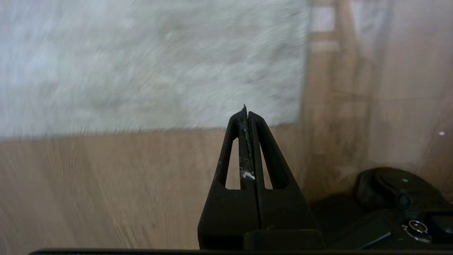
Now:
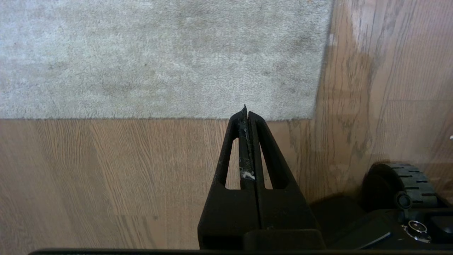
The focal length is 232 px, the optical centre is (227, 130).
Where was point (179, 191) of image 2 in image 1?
[174, 199]
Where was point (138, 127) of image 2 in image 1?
[130, 140]
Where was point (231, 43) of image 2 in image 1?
[213, 54]
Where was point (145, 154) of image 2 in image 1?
[139, 165]
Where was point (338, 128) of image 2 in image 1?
[327, 130]
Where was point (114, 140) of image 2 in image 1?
[108, 154]
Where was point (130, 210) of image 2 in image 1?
[128, 220]
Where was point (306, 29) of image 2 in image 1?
[285, 37]
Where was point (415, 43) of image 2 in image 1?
[396, 43]
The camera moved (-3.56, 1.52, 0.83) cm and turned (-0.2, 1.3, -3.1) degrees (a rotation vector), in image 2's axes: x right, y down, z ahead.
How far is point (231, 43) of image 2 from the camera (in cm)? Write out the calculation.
Match in image 1: (213, 54)
Lens distortion: small
Corrected for the turn = (213, 54) rotated by (0.2, -1.3, 3.1) degrees = (212, 52)
Disparity in x = 212 - 231 = -19 px
Pixels from centre = 212 - 227 = -15 px
Depth = (focal length · move right - pixels from centre · move ahead) / disparity = (232 · (-3.56) - (-15) · 0.83) / (-19) = (-825.92 - (-12.45)) / (-19) = -813.47 / (-19) = 42.8 cm
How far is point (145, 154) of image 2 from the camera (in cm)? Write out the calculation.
Match in image 1: (139, 165)
Lens distortion: small
Corrected for the turn = (139, 165) rotated by (0.2, -1.3, 3.1) degrees = (131, 159)
Disparity in x = 131 - 145 = -14 px
Pixels from centre = 131 - 227 = -96 px
Depth = (focal length · move right - pixels from centre · move ahead) / disparity = (232 · (-3.56) - (-96) · 0.83) / (-14) = (-825.92 - (-79.68)) / (-14) = -746.24 / (-14) = 53.3 cm
